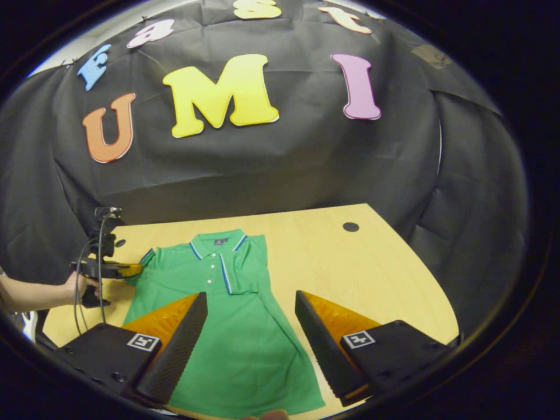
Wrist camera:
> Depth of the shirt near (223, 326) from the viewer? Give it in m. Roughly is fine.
0.28 m
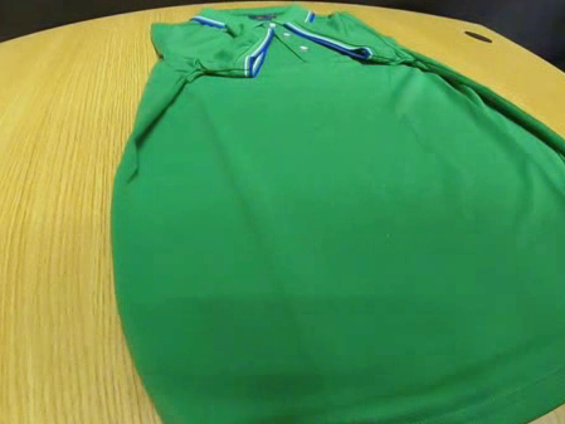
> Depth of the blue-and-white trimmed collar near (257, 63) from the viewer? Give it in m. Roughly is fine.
0.33 m
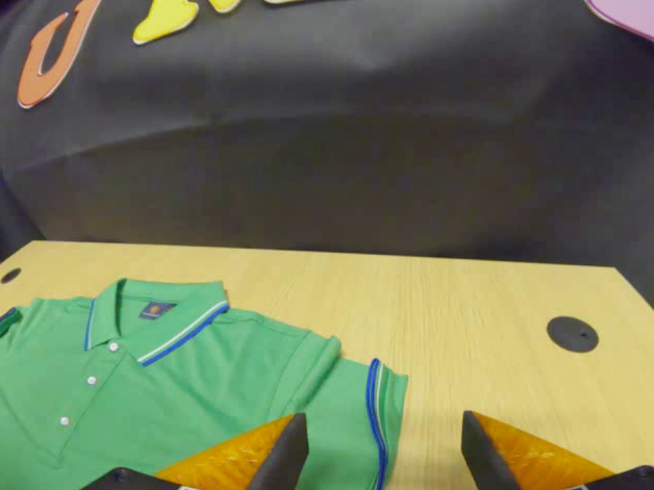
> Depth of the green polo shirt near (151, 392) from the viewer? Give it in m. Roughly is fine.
0.20 m
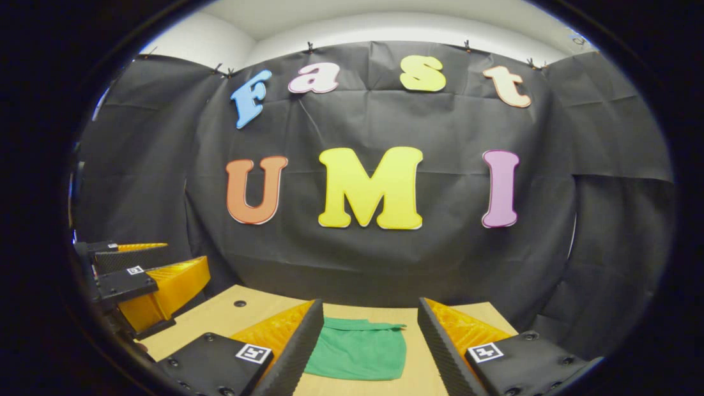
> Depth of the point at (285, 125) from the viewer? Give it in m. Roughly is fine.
0.77 m
